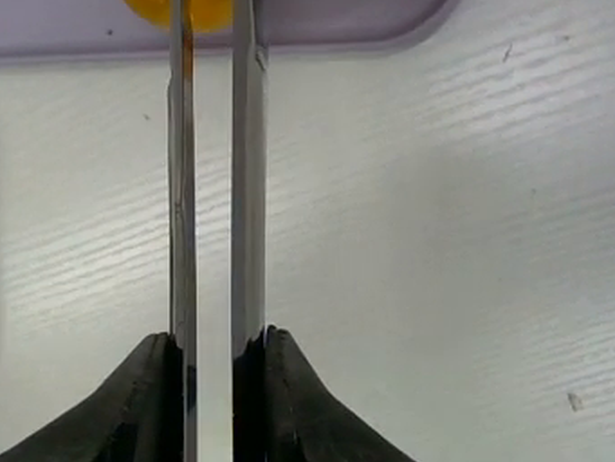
How far does the camera sit from the spot at (121, 107)?
Around 28 centimeters.
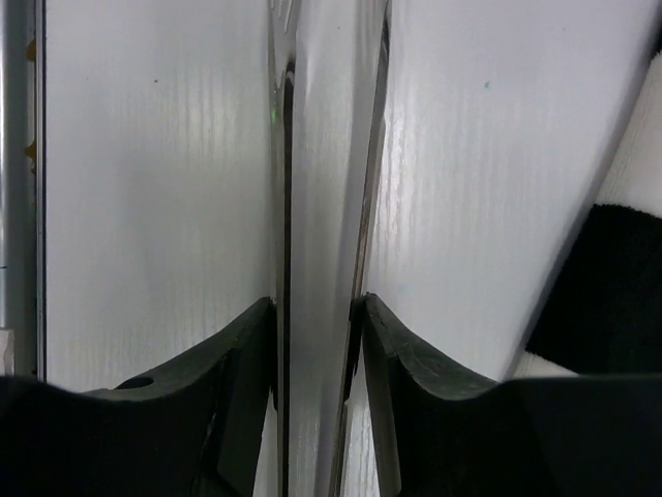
How far does the camera sit from the spot at (166, 139)?
Around 14 centimeters.
